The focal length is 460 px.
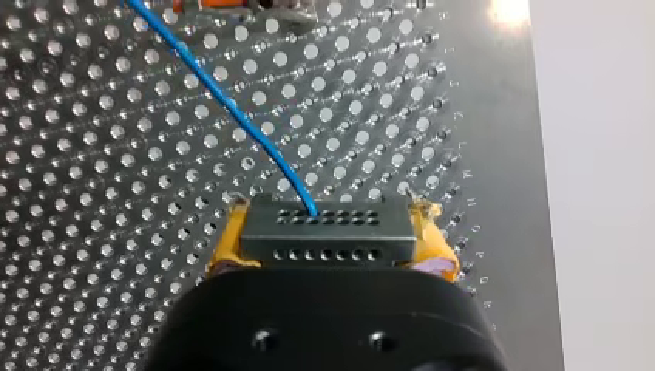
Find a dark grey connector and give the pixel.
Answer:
(325, 232)

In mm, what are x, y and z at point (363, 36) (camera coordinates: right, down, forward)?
(22, -104, 299)

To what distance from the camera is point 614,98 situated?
31.9 cm

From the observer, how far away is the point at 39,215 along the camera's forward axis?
0.340 m

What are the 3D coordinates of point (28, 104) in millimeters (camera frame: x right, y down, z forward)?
(-205, -64, 318)

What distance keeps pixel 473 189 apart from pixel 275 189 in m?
0.141

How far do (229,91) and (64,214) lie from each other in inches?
6.04

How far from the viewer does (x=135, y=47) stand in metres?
0.303

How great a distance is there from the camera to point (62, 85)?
31.2 centimetres

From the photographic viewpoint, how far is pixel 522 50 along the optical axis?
0.304 meters

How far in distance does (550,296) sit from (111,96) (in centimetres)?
34.9

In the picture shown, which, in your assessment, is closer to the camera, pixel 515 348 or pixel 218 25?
pixel 218 25

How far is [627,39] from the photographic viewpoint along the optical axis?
0.308 meters

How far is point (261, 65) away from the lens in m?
0.298

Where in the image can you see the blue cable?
[232,105]

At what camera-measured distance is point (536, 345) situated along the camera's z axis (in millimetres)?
375

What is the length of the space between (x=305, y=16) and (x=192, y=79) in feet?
0.276
